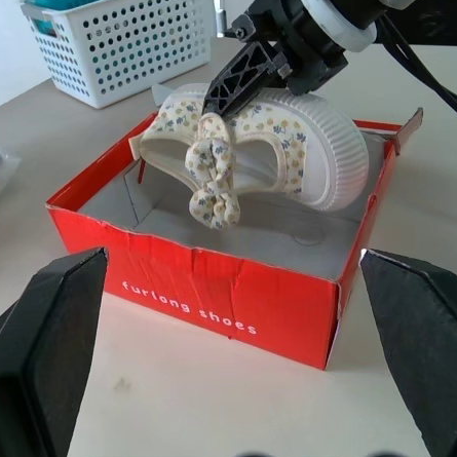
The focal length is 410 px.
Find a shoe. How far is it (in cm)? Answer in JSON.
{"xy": [289, 144], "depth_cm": 24.8}
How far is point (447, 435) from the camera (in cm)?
6.9
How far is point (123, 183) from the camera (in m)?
0.329
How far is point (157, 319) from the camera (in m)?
0.279
